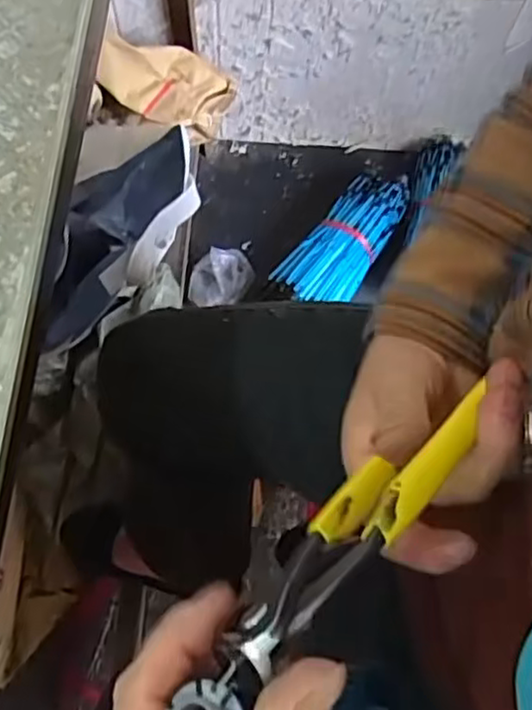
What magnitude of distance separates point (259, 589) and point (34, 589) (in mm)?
305

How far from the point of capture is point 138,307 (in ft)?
3.119

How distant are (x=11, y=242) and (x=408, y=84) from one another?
0.864 meters

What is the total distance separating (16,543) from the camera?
96.7 centimetres

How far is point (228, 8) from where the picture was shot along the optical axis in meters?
0.896

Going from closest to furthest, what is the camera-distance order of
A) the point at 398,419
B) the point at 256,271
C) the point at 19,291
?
1. the point at 398,419
2. the point at 19,291
3. the point at 256,271

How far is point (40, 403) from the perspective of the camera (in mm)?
1010

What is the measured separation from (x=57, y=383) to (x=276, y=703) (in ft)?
2.775

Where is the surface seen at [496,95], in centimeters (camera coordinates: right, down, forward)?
(37.5, -42.3, 106.2)

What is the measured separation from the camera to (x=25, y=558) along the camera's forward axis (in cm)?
99.2

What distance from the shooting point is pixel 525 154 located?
1.129ft

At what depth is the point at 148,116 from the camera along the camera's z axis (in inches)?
36.25

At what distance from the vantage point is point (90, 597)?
1.000 metres

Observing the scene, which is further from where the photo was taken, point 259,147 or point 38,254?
point 259,147

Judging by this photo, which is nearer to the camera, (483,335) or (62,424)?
(483,335)

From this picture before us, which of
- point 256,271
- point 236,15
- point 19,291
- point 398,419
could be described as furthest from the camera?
point 256,271

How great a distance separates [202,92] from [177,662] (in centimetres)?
84.1

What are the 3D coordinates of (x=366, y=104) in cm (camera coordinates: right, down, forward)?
(16.9, -41.9, 109.0)

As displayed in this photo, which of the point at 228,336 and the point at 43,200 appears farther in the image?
the point at 228,336

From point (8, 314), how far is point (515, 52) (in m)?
0.898

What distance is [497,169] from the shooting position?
0.353m

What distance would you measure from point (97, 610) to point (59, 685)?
0.097 metres

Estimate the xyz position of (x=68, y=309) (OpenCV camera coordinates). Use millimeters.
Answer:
(-253, -61, 866)
